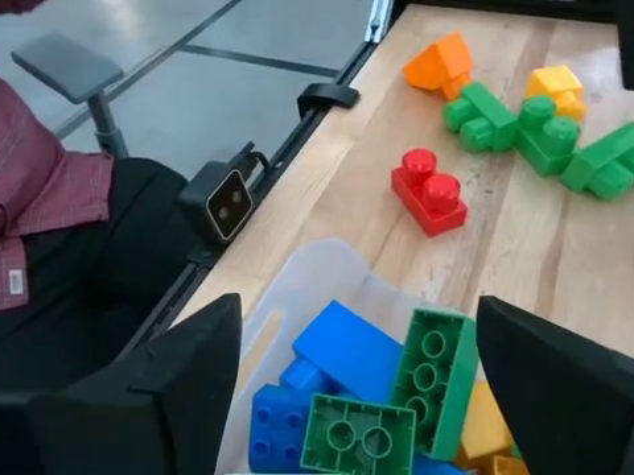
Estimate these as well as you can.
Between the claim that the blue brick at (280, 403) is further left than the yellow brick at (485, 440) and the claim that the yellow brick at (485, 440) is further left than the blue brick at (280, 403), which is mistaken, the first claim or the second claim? The second claim
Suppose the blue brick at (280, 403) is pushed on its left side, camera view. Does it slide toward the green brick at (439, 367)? Yes
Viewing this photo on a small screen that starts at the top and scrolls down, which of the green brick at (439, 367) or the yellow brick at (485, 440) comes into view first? The green brick
